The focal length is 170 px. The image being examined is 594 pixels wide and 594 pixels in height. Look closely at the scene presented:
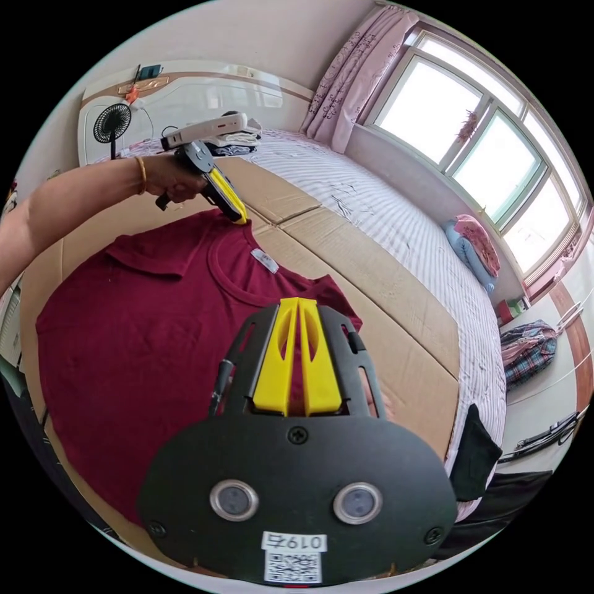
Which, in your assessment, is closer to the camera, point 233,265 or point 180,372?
point 180,372

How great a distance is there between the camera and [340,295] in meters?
0.544

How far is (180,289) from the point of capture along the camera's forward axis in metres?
0.413

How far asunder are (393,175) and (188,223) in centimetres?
356.8

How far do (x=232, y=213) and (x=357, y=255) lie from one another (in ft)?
1.880

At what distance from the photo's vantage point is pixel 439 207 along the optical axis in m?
2.221

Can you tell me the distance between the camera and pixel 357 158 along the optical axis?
8.328ft

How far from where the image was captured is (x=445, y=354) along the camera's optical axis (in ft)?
2.120

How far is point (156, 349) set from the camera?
12.61 inches

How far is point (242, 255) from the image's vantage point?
21.33 inches

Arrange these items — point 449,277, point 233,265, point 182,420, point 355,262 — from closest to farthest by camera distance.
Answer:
point 182,420
point 233,265
point 355,262
point 449,277

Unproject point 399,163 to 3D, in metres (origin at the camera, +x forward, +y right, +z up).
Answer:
(2.214, 1.881, 2.585)

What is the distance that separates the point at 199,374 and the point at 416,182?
12.704ft

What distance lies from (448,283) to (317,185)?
1.413 m

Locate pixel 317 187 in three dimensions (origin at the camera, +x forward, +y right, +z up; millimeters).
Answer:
(1183, 155, 920)

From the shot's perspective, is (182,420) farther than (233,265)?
No

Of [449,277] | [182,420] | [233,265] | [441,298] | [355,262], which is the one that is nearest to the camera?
[182,420]

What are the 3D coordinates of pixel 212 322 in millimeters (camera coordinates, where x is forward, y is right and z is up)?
(406, -218, -49)

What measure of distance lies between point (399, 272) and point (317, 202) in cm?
62.7

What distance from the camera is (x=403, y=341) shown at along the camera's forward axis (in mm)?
588

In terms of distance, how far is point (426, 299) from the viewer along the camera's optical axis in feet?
2.642

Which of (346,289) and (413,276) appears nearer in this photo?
(346,289)

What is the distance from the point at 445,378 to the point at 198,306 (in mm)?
1007
